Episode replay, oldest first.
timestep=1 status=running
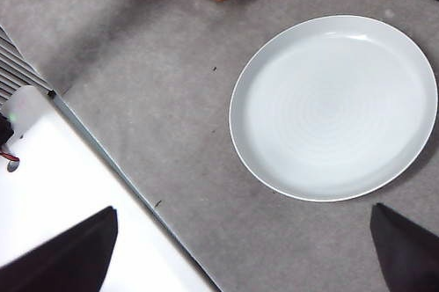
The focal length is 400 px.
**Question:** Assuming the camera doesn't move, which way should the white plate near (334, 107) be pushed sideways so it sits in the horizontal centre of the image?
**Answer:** Left

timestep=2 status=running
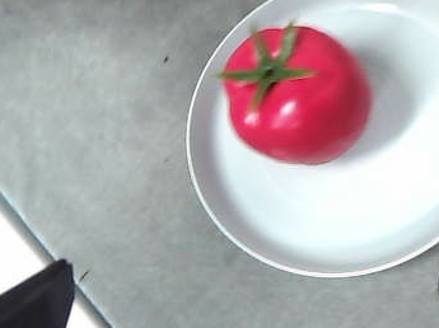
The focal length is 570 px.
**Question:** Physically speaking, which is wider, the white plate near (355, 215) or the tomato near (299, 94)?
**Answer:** The white plate

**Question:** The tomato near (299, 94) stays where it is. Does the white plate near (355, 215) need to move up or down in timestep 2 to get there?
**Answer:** Up

